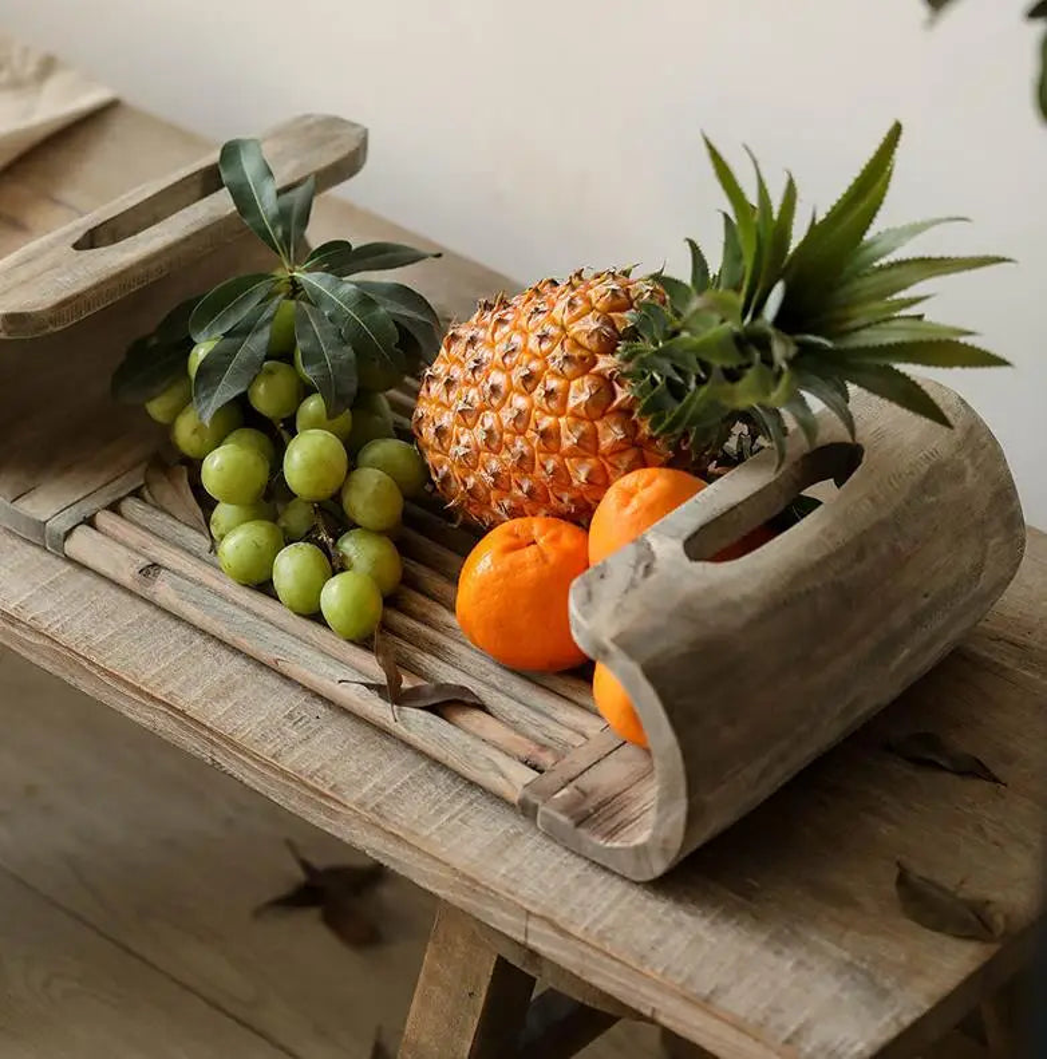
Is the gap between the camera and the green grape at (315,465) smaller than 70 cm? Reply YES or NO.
NO.
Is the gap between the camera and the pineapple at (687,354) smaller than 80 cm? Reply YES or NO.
NO.
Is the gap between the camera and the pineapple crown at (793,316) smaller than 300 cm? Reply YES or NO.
YES.
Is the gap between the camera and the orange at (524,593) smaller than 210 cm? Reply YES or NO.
YES.
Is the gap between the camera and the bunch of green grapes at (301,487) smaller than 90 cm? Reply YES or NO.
NO.
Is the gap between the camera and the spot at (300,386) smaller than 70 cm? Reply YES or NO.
NO.
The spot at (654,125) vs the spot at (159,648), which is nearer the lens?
The spot at (159,648).
